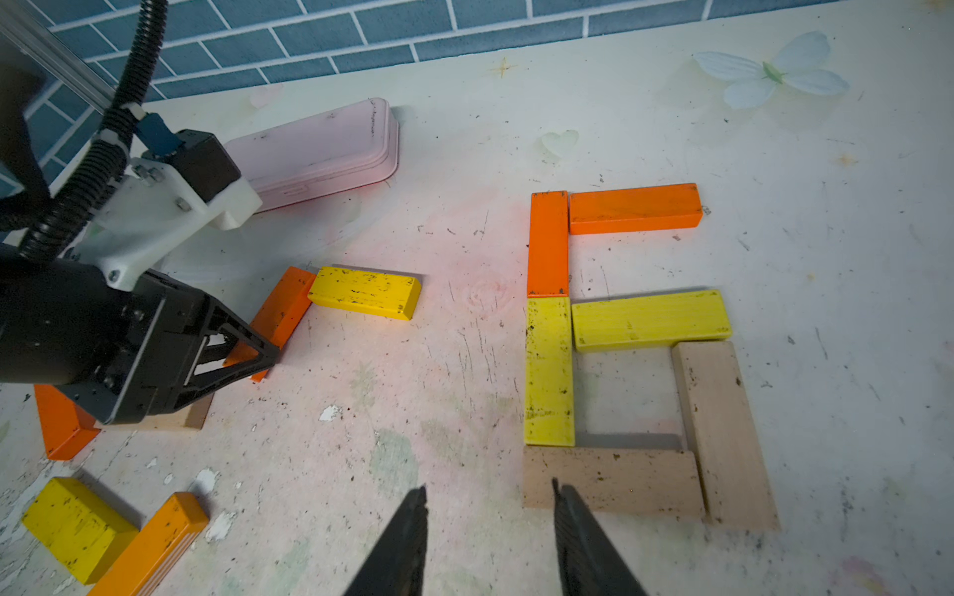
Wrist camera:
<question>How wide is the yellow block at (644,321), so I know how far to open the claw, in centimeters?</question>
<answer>3.1cm</answer>
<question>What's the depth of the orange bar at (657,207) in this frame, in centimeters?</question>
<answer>24.4cm</answer>
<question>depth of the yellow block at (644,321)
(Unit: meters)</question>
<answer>0.211m</answer>
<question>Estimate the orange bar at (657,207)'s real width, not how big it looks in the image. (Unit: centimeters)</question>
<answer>3.1cm</answer>
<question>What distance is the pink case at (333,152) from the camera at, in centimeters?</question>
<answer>32.1cm</answer>
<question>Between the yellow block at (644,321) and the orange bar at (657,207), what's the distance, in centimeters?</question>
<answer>8.7cm</answer>
